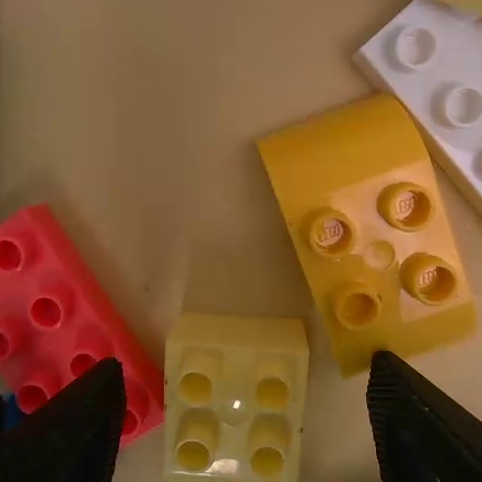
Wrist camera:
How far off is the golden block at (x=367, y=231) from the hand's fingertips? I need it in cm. about 4.2 centimetres
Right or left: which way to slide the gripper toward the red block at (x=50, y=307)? left
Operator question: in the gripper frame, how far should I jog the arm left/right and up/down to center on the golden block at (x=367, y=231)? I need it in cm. 2.6 centimetres to the right; 3.1 centimetres up
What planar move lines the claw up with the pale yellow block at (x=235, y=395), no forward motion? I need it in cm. 0.3 centimetres to the left; 0.5 centimetres down
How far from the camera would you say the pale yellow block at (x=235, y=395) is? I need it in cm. about 9.6 centimetres
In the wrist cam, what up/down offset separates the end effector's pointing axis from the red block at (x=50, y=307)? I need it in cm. 0.7 centimetres up
